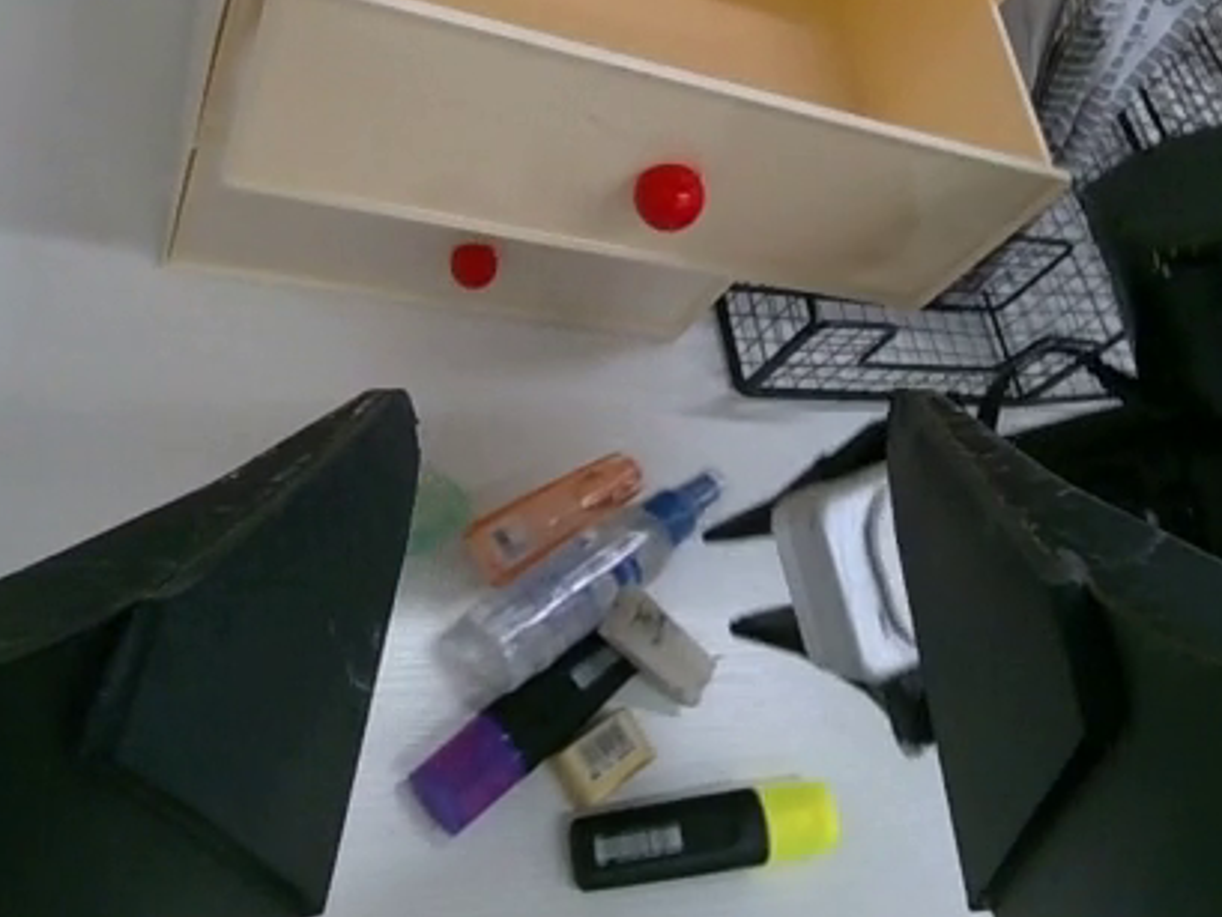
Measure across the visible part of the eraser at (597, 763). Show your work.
Physical span ≈ 3.5 cm
Opposite edges: (566, 790), (642, 727)
Span in pixels = √((642 - 566)² + (790 - 727)²) = 99 px
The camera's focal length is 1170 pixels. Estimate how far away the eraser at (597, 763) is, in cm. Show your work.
Distance = focal length × physical span / span in pixels = 1170 × 3.5 / 99 = 41.4 cm
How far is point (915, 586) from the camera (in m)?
0.133
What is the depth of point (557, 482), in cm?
47.1
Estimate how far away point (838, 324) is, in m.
0.583
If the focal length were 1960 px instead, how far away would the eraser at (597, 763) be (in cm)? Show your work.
Distance = focal length × physical span / span in pixels = 1960 × 3.5 / 99 = 69.3 cm
